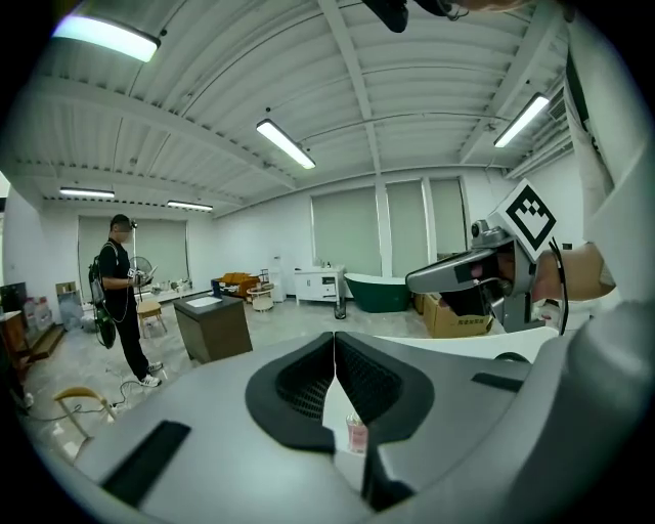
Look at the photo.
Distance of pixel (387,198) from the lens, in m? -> 3.034
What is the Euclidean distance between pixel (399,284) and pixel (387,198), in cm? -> 183.0
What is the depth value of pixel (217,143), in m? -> 1.465
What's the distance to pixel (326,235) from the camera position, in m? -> 3.530
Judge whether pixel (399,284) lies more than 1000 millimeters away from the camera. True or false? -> True
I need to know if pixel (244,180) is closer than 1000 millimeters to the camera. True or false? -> False
